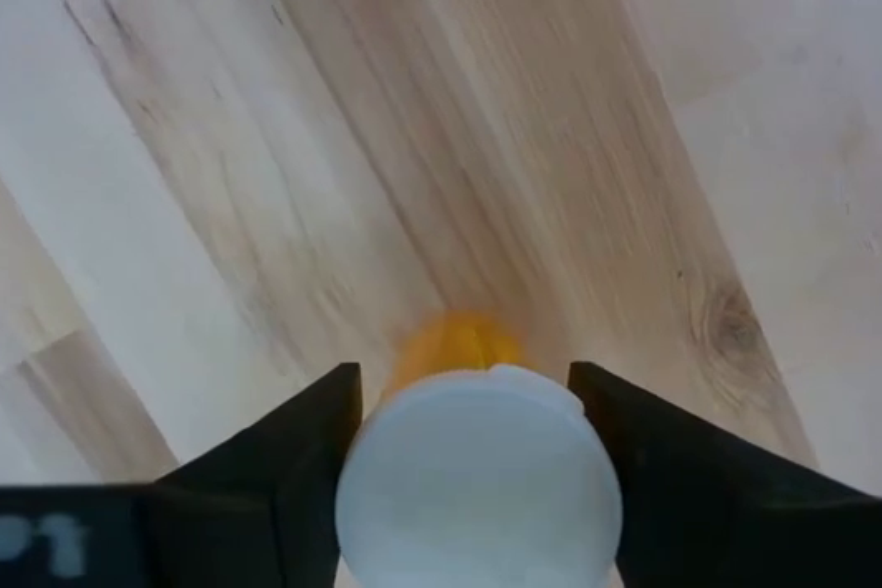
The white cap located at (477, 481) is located 2.9 centimetres from the end effector's fingertips.
